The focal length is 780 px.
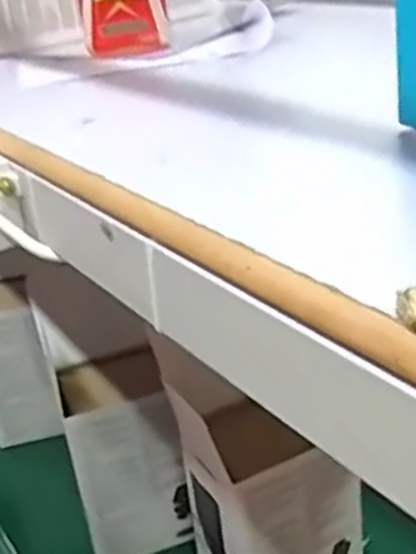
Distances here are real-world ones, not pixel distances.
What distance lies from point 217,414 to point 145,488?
0.527 ft

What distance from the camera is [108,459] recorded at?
88.4cm

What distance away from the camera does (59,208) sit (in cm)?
39.4

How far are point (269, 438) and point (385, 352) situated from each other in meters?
0.583

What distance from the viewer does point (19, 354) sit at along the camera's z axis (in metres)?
1.176

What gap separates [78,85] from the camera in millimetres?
513

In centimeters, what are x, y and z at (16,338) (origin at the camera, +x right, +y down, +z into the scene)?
(-28.8, 9.2, 116.2)

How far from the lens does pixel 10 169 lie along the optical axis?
40.9 cm

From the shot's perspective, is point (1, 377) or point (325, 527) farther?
point (1, 377)

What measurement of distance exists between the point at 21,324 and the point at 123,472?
0.347 m

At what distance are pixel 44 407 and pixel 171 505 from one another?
1.148ft

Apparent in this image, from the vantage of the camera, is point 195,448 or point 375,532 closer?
point 195,448

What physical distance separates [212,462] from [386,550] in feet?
0.933

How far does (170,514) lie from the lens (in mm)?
938

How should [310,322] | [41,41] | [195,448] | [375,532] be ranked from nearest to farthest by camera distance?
[310,322]
[41,41]
[195,448]
[375,532]

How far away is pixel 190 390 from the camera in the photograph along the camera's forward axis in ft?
2.721

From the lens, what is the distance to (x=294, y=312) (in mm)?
223

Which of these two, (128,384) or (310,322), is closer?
(310,322)

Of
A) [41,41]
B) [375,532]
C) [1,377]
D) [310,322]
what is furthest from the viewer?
[1,377]

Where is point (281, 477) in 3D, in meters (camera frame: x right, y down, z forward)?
(0.071, 0.192, 0.745)

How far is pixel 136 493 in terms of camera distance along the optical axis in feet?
3.002

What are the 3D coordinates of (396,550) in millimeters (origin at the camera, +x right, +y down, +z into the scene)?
(218, 317, 897)

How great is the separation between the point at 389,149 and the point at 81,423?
1.991 ft
